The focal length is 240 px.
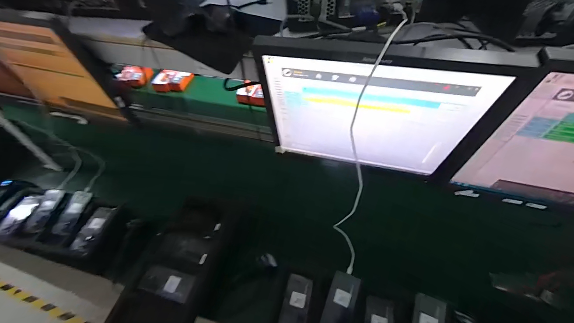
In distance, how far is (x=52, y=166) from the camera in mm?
1243

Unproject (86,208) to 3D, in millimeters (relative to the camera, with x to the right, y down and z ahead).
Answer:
(-776, 183, 940)

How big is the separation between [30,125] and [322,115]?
1.24 m

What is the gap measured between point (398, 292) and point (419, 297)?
52mm

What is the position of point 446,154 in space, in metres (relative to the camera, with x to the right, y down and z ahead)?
(0.302, -0.013, 0.458)

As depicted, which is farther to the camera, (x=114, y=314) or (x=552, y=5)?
(x=114, y=314)

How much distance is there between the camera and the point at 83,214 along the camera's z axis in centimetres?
93.3

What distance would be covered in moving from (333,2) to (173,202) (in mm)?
909

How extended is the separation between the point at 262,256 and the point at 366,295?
34.7 centimetres

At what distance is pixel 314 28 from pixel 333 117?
0.601 ft

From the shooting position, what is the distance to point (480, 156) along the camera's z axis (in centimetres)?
43.1

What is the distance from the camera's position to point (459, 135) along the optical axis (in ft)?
1.37

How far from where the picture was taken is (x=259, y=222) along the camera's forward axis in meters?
0.87

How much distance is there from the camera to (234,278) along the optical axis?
31.07 inches

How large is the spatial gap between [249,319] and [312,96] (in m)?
0.71

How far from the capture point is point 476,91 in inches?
13.21

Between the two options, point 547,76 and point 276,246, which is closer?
point 547,76

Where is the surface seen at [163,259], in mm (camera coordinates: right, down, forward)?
(-387, 306, 758)

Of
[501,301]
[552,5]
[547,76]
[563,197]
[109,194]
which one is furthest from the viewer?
[109,194]

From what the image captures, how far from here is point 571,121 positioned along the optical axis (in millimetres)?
339

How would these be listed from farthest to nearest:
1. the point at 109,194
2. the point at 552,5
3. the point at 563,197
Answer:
the point at 109,194 > the point at 563,197 > the point at 552,5

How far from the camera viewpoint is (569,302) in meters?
0.64

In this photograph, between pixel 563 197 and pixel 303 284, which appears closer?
pixel 563 197
